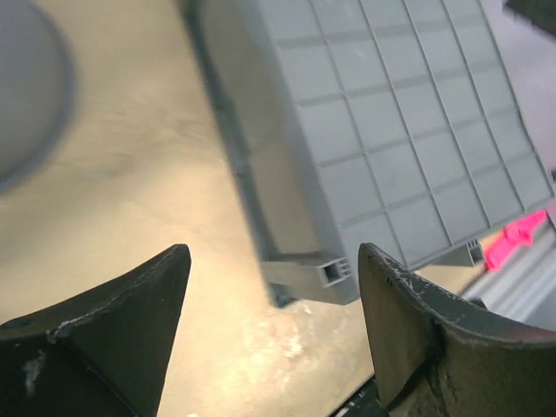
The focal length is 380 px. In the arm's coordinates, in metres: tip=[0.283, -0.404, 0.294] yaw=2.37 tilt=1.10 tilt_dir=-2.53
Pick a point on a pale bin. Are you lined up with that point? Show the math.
Pale bin: pixel (14, 80)
Where the gripper would land, going straight down: (194, 270)
Offset right in the picture ≈ -0.143 m
Offset up in the picture ≈ 0.121 m
Picture right, in the arm's axes = (cos(yaw), sin(yaw)) = (cos(2.37), sin(2.37)) = (-0.717, 0.697)
Picture up, in the arm's axes = (-sin(yaw), cos(yaw)) = (-0.697, -0.717)
Move = offset right · picture right + offset up · picture up = -0.143 · (-0.717, 0.697) + 0.121 · (-0.697, -0.717) = (0.018, -0.186) m
Goal = tip + move = (0.283, -0.404) + (0.018, -0.186) = (0.301, -0.590) m
Length of the move = √(0.018² + (-0.186)²) = 0.187 m
Lined up (within 0.02 m)? 0.187 ≥ 0.02, so no
